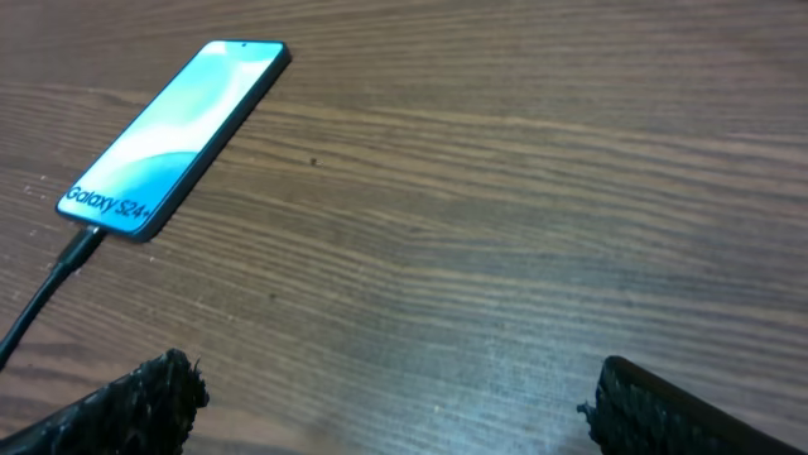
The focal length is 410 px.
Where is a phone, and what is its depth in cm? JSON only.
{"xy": [128, 194], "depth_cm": 22.2}
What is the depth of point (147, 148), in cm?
24.2
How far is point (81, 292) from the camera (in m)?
0.201
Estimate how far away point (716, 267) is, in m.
0.144
